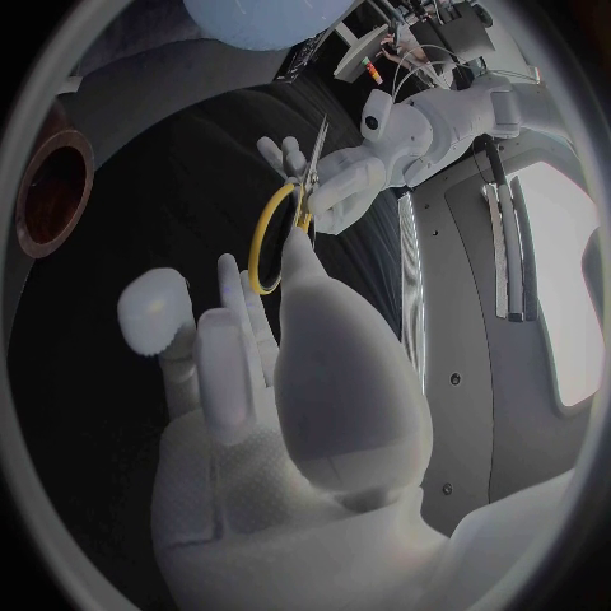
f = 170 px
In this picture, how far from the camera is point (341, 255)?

Close to 101.6 centimeters.

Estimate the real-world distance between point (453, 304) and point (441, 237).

It comes to 86.0 centimeters.

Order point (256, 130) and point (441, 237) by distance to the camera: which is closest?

Point (256, 130) is closer.

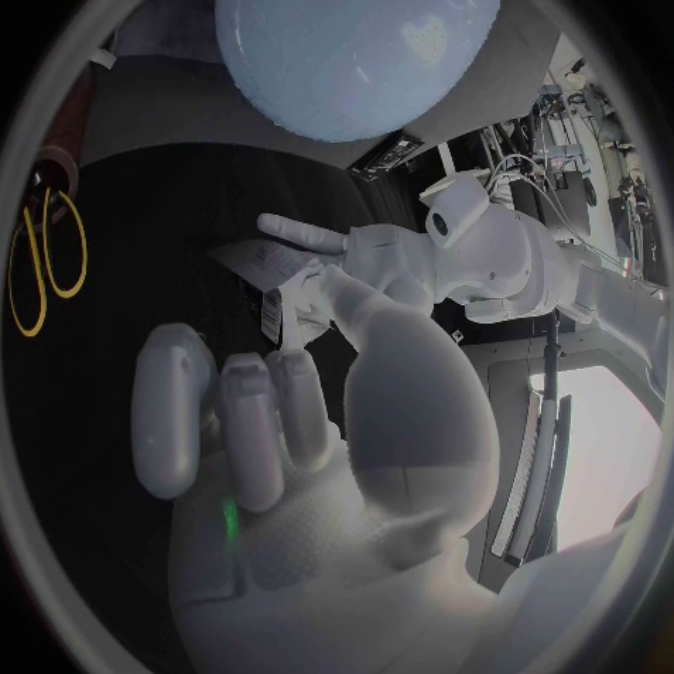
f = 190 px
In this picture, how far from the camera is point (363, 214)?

Close to 123.9 centimeters.

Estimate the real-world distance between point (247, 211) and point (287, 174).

It comes to 28.6 centimeters.

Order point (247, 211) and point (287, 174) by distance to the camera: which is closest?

Point (247, 211) is closer.

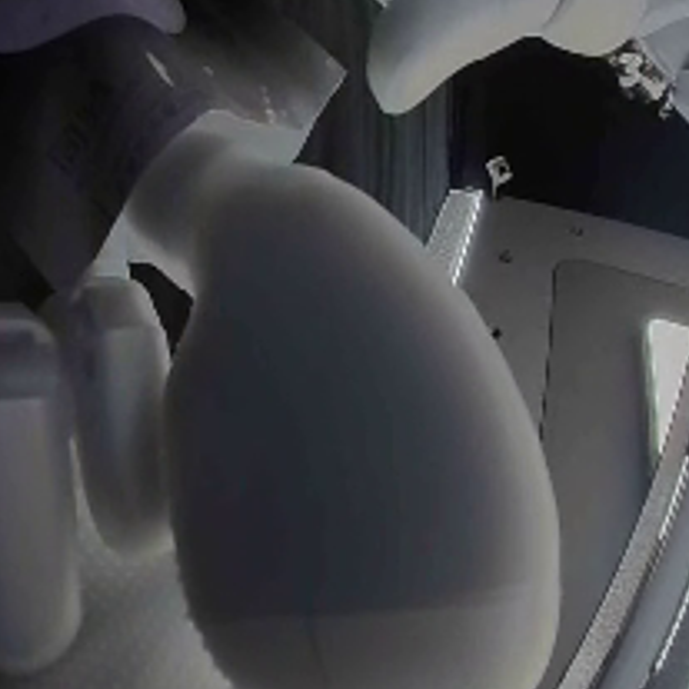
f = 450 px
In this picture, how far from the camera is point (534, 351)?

Close to 223.1 centimeters.

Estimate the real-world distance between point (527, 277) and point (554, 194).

It comes to 76.7 centimeters.

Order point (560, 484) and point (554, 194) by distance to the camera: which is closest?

Point (560, 484) is closer.

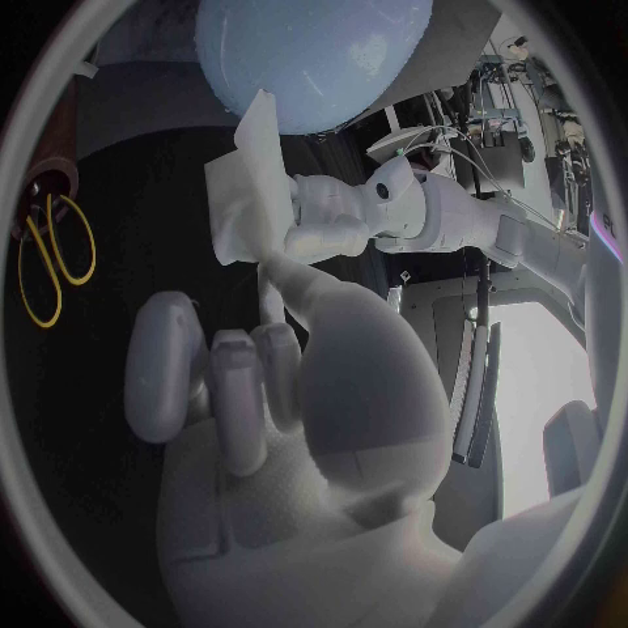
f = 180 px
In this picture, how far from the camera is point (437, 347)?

Close to 173.1 centimeters.

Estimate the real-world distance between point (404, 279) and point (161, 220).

It comes to 343.5 centimeters.

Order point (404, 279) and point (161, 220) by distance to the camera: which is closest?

Point (161, 220) is closer.

